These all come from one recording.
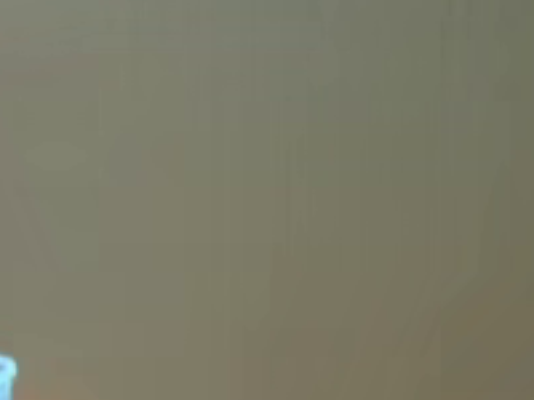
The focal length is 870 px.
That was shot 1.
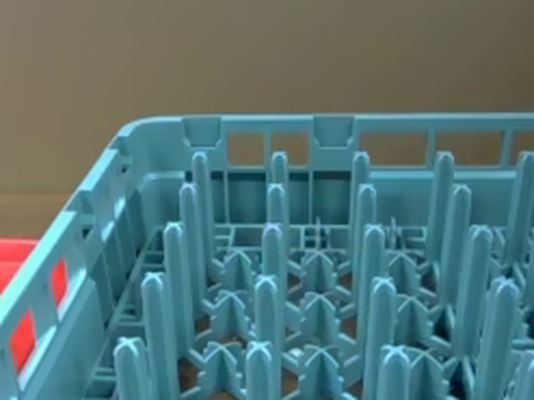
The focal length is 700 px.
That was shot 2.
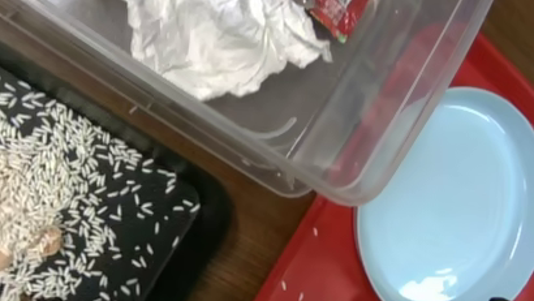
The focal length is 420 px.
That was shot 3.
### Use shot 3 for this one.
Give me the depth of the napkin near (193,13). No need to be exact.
The camera is 0.25 m from the napkin near (193,13).

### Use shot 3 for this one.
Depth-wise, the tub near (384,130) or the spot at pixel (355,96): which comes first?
That's the tub near (384,130).

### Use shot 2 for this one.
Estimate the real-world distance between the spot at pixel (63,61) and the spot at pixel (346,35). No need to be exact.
0.24 m

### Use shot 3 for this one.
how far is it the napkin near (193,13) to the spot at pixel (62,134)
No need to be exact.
My estimate is 0.10 m.

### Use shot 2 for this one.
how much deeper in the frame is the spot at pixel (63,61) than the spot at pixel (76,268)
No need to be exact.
Something like 0.23 m.

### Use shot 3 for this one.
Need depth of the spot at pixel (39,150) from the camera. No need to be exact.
The spot at pixel (39,150) sits about 0.24 m away.

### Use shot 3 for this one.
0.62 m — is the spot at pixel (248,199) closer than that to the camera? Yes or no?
Yes.

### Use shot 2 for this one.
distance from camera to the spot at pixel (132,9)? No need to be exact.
It's about 0.58 m away.

